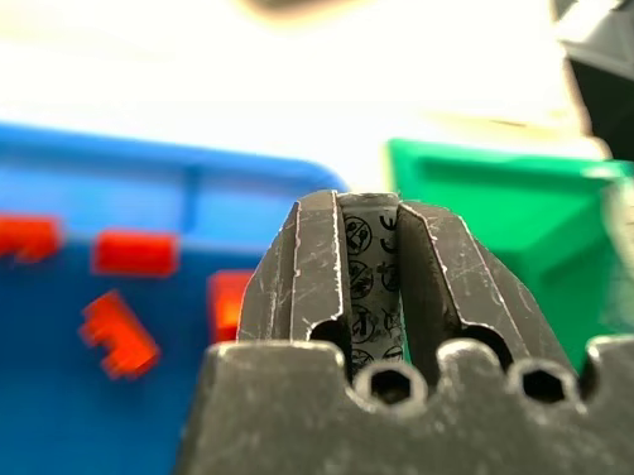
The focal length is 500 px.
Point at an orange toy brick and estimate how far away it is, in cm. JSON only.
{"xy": [111, 325], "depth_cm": 21.5}
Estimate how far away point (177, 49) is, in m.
0.313
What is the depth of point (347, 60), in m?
0.362
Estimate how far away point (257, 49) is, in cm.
33.6
